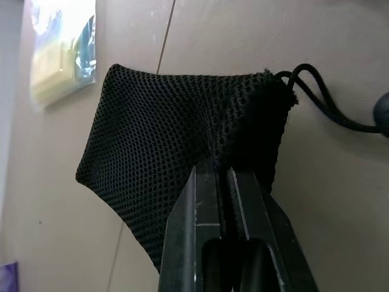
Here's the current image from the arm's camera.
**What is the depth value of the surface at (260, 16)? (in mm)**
121 millimetres

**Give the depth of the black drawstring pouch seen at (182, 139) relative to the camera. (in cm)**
11.3 centimetres

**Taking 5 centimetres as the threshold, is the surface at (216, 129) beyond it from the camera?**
Yes

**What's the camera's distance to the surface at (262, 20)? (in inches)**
4.7 inches

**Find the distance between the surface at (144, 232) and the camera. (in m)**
0.117 metres

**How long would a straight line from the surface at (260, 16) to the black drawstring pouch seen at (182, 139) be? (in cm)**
7.5 centimetres

